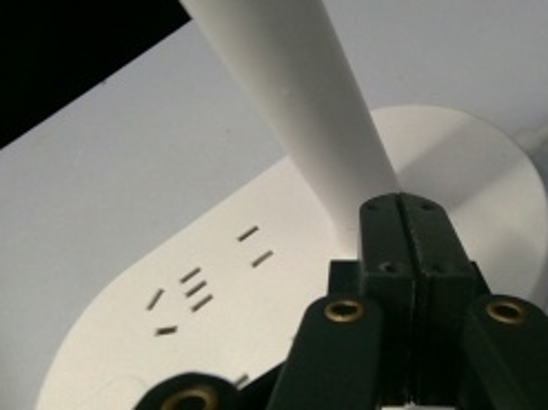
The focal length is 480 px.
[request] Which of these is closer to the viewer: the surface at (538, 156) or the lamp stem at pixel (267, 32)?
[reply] lamp stem at pixel (267, 32)
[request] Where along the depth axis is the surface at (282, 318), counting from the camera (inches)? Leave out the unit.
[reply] 5.7
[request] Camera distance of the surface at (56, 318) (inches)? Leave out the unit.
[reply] 9.2
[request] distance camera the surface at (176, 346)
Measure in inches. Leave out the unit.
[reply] 6.2
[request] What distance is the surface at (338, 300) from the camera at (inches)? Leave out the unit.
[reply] 2.9
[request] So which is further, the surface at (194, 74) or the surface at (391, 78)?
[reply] surface at (194, 74)
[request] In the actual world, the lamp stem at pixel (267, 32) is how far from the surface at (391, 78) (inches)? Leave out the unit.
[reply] 6.1
